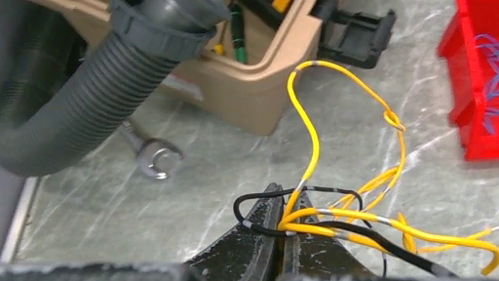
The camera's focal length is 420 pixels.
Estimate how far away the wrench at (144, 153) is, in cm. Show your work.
Real size ~ 3.5 cm
Edge pixels: (137, 166), (154, 137)
Size in pixels = sqrt((154 - 137)**2 + (166 - 137)**2) = 34 px
Distance = focal length * real size / size in pixels = 420 * 3.5 / 34 = 43.2 cm
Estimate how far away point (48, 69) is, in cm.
43.2
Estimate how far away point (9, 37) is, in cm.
42.2
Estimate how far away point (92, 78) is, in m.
0.27
